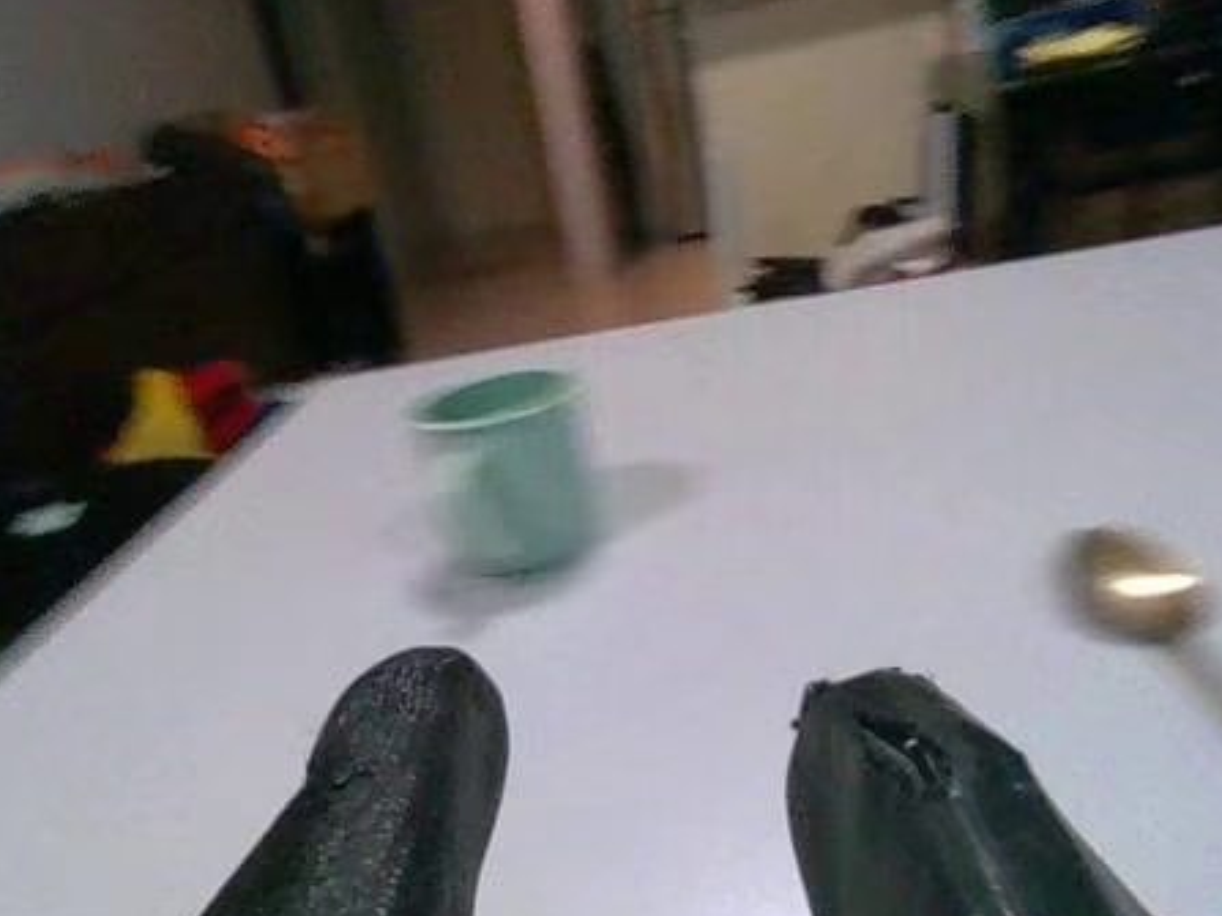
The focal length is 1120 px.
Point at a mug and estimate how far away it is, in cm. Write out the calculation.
Pixel: (507, 471)
Edge pixels: (441, 490), (588, 461)
Span in pixels = √((588 − 441)² + (490 − 461)²) = 150 px
True span ≈ 6.9 cm
Depth = focal length × true span ÷ span in pixels = 1120 × 6.9 ÷ 150 = 51.5 cm
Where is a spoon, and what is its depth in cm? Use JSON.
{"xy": [1201, 665], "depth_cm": 35.8}
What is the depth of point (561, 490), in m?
0.503
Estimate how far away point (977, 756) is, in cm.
7.2
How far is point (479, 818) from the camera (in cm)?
8.2
